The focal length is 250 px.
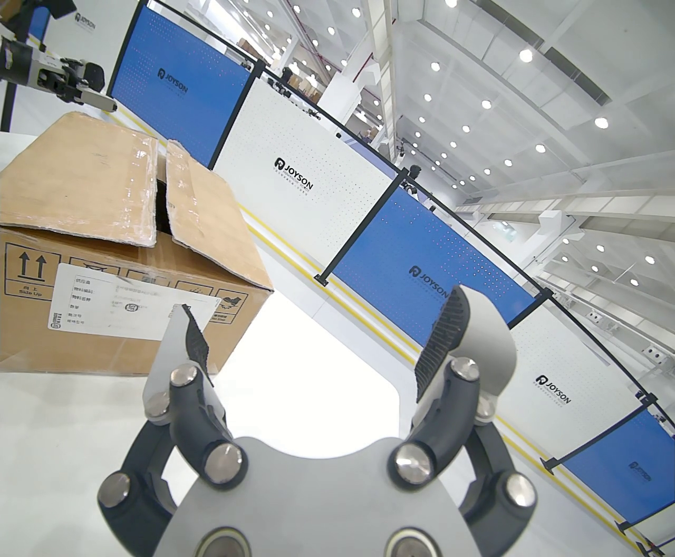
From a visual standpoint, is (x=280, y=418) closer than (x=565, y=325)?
Yes

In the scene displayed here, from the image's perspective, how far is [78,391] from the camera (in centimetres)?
25.2

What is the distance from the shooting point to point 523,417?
7.182 ft

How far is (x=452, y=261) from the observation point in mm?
2072

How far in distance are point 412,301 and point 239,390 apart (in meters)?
2.058

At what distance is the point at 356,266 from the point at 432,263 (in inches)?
25.28

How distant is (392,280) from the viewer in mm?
2245

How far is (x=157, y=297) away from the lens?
233 mm

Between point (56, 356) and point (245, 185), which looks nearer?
point (56, 356)

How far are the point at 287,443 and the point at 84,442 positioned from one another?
0.725 ft

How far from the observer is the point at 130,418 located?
10.58 inches

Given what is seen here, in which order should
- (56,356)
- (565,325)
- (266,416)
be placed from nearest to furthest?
(56,356)
(266,416)
(565,325)

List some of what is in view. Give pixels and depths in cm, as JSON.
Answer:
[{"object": "white label", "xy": [132, 305], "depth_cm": 22.7}]

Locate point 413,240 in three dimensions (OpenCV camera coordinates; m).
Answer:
(0.682, -0.322, 2.107)

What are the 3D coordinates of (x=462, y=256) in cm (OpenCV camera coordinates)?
(106.0, -18.9, 203.9)

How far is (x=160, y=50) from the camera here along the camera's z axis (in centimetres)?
210.9

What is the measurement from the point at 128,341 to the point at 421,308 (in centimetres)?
223.1

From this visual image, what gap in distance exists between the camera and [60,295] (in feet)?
0.633
